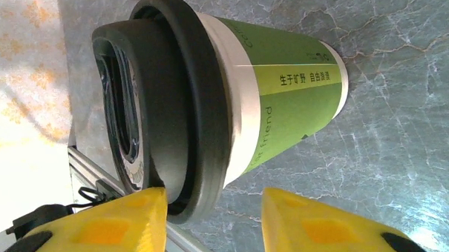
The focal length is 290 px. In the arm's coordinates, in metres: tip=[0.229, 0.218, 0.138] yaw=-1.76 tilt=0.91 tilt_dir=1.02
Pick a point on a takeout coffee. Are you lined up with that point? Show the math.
Takeout coffee: pixel (286, 95)
Where the gripper would land if lowered vertically: (215, 201)
Gap right in the image ~ -0.002 m
Gap up in the image ~ 0.030 m
Image right, in the arm's axes = (cos(yaw), sin(yaw)) = (cos(-1.76), sin(-1.76)) = (-0.188, -0.982)
Image up, in the arm's axes = (-sin(yaw), cos(yaw)) = (0.982, -0.188)
Move = gap right * image right + gap up * image up = -0.002 * (-0.188, -0.982) + 0.030 * (0.982, -0.188) = (0.030, -0.004) m
Goal = tip + move = (0.229, 0.218) + (0.030, -0.004) = (0.259, 0.214) m
Length of the move = sqrt(0.030**2 + (-0.004)**2) = 0.030 m
Lined up (within 0.02 m)? 0.030 >= 0.02, so no
